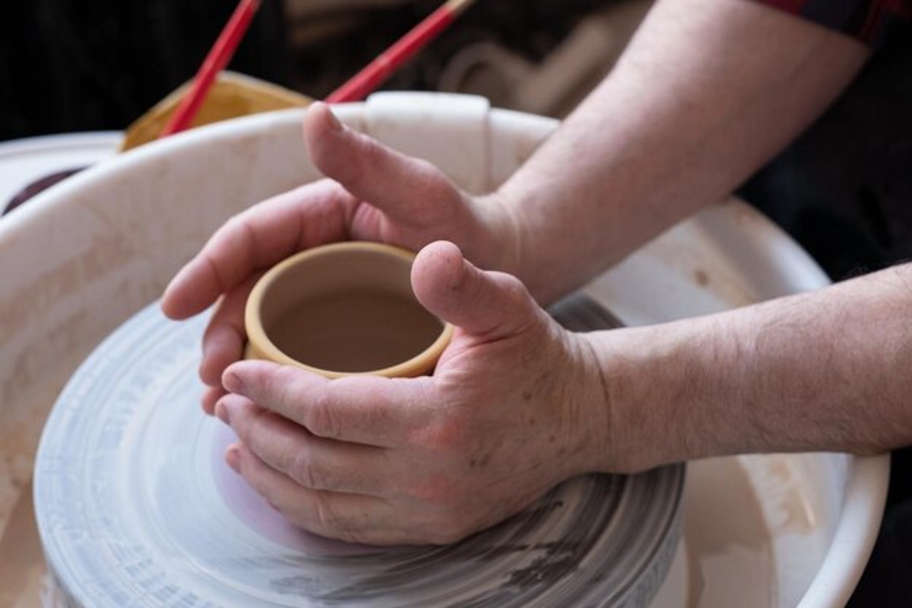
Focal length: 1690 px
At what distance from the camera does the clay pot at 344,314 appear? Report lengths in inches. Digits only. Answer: 32.1
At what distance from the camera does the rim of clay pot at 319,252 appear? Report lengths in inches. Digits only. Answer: 31.0
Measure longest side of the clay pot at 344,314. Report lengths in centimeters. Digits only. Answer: 9.8
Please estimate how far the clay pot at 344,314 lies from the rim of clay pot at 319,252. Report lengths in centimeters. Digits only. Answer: 4.2
